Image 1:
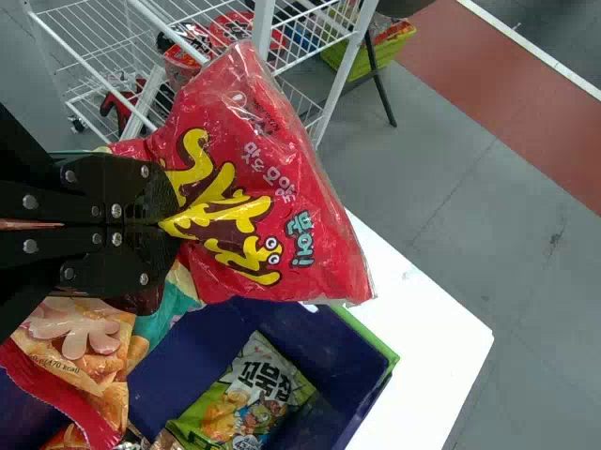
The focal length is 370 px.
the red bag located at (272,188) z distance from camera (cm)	19.6
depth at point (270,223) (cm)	19.2
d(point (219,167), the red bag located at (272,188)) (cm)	3.2
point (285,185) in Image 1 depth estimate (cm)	19.5
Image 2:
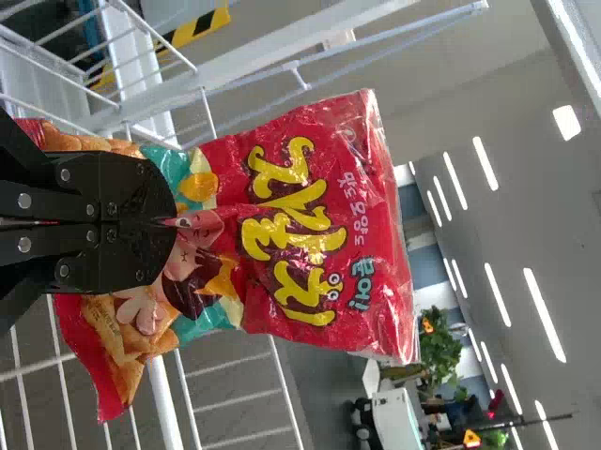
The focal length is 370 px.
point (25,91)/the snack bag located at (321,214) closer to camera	snack bag located at (321,214)
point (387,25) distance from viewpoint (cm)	130.7
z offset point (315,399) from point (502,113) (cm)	199.1
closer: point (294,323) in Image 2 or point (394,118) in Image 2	point (294,323) in Image 2
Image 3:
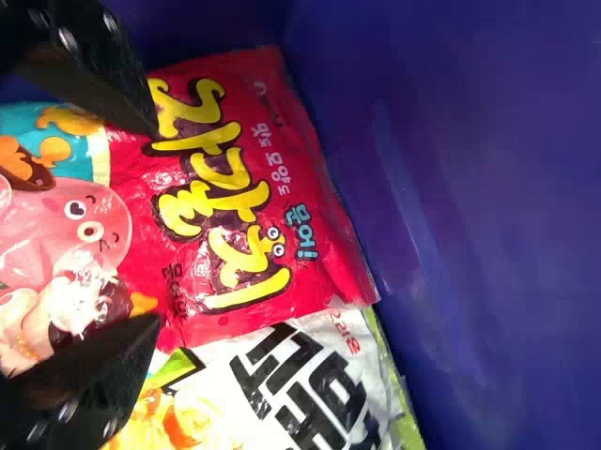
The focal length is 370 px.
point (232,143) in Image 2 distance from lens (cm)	20.6
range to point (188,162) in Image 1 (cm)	20.5
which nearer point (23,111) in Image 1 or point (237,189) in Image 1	point (237,189) in Image 1
